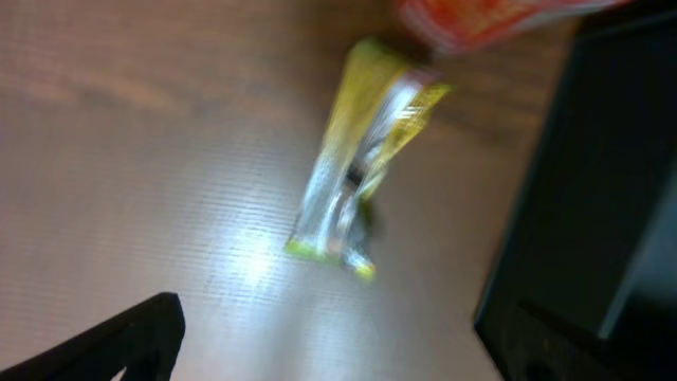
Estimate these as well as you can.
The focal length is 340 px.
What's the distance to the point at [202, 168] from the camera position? 194 millimetres
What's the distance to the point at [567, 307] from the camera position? 153 millimetres
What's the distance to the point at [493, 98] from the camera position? 187 millimetres
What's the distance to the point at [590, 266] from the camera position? 144 millimetres
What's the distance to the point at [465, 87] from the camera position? 185 millimetres
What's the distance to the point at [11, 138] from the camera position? 187 millimetres
